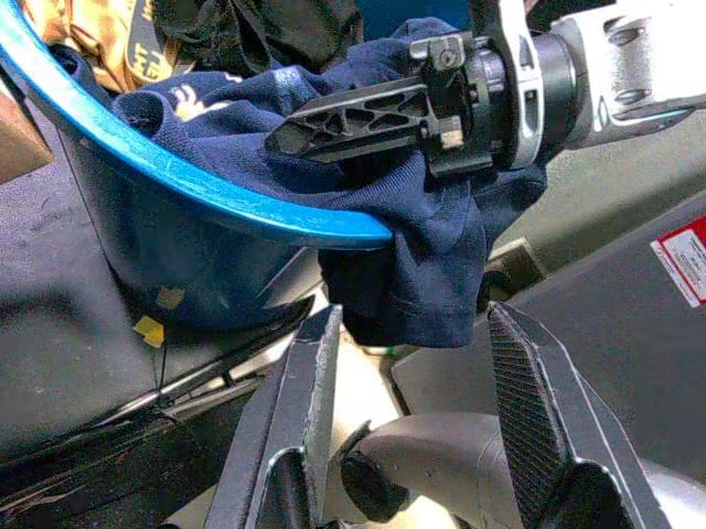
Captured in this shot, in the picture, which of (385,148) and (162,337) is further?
(162,337)

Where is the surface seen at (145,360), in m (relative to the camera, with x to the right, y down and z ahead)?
(-0.184, 0.084, 0.381)

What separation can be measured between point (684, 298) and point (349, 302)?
0.405m

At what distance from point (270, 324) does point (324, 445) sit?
369 millimetres

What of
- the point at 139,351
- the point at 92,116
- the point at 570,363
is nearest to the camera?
the point at 570,363

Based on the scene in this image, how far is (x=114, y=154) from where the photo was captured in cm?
16.5

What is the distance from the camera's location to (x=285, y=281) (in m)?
0.315

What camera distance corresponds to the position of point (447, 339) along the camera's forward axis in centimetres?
23.5

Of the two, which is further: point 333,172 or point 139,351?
point 139,351

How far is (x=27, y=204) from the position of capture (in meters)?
0.388

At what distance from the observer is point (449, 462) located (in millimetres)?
371

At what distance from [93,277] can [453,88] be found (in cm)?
35.0

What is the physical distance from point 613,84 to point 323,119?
4.83 inches

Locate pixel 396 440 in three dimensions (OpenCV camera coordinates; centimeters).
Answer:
(3.6, 17.7, 44.4)

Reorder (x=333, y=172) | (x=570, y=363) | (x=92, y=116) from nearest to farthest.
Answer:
(x=570, y=363), (x=92, y=116), (x=333, y=172)

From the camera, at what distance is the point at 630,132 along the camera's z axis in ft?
0.652

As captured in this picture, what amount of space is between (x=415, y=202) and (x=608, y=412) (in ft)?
0.445

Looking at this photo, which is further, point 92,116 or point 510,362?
point 92,116

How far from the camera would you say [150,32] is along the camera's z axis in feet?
0.901

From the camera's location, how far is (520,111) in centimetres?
18.3

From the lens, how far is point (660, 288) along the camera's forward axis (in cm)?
47.5

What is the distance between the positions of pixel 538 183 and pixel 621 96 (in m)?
0.053

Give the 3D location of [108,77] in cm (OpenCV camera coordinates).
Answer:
(-14.8, -10.9, 26.1)
